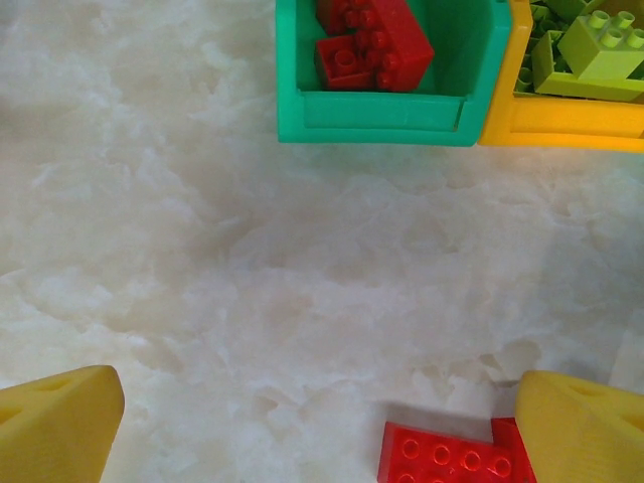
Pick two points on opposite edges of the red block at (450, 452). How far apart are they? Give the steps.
Real span ≈ 6.5 cm
Edges: (381, 452), (509, 452)
Apparent span = 509 - 381 = 128 px
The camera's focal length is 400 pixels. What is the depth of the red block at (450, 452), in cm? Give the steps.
Depth = focal length × real span / apparent span = 400 × 6.5 / 128 = 20.3 cm
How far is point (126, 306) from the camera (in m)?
0.22
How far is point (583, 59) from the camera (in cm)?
22.4
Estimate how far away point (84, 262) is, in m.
0.23
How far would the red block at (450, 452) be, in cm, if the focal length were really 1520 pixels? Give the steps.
Depth = focal length × real span / apparent span = 1520 × 6.5 / 128 = 77.2 cm
